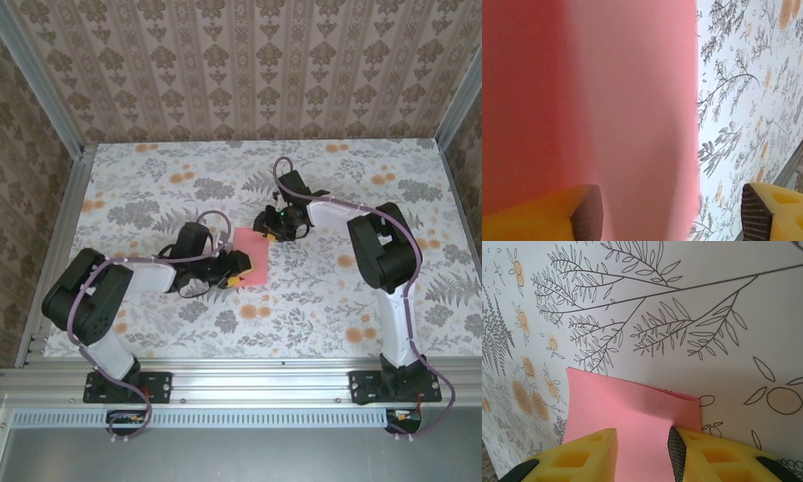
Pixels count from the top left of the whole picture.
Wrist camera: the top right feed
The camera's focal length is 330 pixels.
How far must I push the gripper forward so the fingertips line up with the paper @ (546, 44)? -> 19 mm
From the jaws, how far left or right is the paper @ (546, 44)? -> Left: 36 mm
